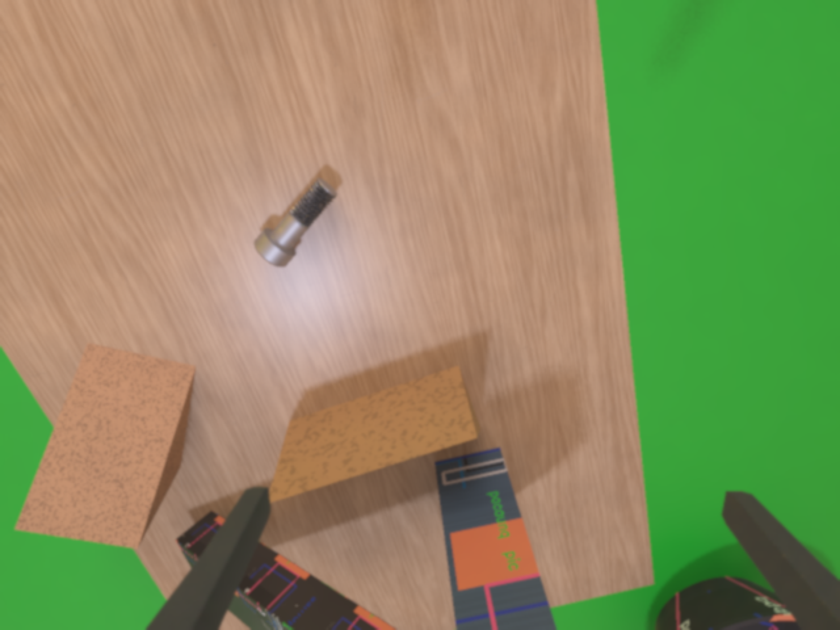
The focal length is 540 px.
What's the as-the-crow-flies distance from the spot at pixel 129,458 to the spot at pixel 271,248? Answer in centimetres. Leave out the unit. 12.9
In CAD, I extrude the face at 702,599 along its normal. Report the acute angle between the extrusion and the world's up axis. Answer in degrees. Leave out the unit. 62
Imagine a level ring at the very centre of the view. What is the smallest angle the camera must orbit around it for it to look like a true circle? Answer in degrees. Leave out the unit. 24
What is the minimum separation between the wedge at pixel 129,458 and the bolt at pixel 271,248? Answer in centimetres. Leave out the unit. 7.9
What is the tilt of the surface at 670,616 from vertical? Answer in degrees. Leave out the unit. 29
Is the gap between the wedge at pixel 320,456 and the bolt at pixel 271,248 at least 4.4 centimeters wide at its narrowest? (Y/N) Y.
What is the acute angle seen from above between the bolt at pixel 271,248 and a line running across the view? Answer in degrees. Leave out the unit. 47
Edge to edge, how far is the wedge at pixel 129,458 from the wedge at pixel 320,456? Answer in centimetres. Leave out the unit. 5.4
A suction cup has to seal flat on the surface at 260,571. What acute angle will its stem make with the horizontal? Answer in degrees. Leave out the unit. 0
